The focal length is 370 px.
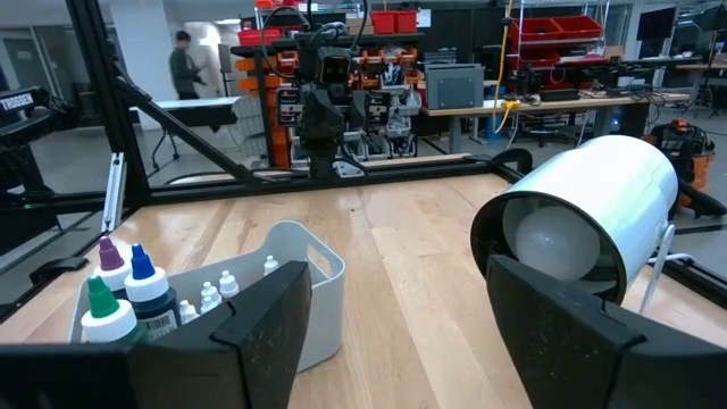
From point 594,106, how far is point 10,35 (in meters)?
4.83

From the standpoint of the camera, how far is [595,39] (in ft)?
10.09

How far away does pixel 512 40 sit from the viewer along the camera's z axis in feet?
9.84

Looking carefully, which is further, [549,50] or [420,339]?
[549,50]

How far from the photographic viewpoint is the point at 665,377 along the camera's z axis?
51mm

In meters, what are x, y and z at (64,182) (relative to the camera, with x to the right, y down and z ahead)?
(-2.158, -0.169, 2.604)

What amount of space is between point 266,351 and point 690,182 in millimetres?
2766

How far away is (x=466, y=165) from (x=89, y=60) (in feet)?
2.26

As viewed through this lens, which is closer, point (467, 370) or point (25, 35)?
point (467, 370)

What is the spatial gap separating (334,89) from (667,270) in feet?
1.62

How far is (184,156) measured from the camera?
3351 mm

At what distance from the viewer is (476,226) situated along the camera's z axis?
11.19 inches

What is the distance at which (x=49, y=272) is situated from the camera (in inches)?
18.72

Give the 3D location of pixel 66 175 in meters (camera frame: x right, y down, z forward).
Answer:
(-2.260, -0.230, 2.747)

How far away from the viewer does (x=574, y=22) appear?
10.372 ft

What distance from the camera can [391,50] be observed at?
6.575ft

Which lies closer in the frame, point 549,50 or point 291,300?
point 291,300
